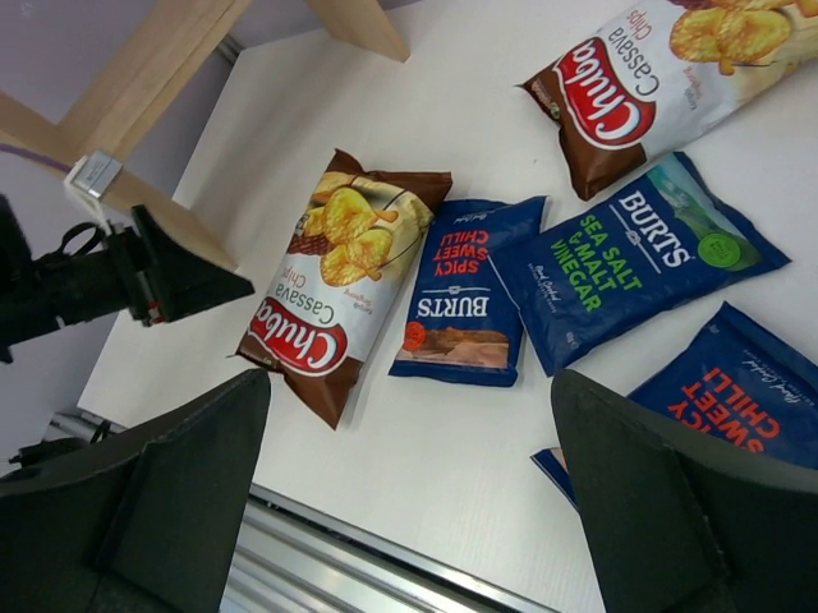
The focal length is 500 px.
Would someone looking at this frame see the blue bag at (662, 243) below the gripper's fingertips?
Nope.

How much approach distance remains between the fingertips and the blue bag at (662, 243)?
221 mm.

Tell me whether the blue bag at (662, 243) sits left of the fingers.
Nope.

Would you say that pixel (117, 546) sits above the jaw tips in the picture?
Nope.

